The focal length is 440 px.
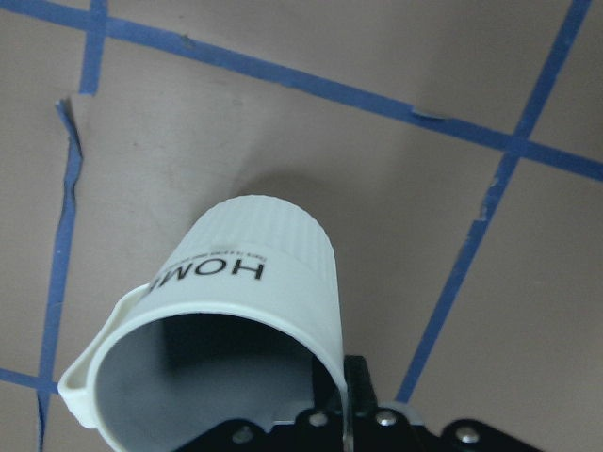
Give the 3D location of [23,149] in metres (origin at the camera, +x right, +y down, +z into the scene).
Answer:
(-0.163, -0.046, 0.253)

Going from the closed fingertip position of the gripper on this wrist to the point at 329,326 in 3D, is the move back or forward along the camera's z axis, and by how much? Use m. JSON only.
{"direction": "back", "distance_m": 0.021}

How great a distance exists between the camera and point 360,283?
278 mm

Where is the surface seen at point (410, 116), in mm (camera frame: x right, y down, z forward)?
(60, -63, 245)

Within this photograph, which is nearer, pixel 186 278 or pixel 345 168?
pixel 186 278

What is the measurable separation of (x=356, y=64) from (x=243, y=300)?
0.542 feet

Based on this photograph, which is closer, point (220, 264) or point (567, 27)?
point (220, 264)

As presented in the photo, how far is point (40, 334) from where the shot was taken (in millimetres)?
292

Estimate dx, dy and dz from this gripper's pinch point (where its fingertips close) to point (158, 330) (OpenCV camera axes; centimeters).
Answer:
(-7.1, -1.6, 1.6)

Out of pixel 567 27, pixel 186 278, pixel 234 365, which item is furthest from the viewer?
pixel 567 27

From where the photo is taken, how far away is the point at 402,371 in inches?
11.72

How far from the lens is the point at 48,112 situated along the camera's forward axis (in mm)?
246

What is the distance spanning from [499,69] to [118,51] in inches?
8.14

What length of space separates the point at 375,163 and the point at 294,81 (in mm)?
65

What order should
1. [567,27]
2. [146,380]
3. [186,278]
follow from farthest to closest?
[567,27] > [146,380] > [186,278]

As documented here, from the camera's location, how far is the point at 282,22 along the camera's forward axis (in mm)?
231

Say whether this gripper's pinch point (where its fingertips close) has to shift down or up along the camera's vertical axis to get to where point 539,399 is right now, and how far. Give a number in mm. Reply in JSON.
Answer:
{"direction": "down", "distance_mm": 63}

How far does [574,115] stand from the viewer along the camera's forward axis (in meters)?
0.24

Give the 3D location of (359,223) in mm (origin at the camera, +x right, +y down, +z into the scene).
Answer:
(34, -3, 265)

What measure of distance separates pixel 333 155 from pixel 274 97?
46 millimetres

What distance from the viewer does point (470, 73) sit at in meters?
0.24

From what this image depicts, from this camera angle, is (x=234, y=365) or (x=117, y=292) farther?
(x=117, y=292)

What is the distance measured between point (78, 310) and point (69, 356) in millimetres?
37

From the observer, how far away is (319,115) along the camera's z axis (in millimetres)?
246

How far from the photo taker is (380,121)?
24.6cm

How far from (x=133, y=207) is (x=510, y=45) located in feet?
0.76

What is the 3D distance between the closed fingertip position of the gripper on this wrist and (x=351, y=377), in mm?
23
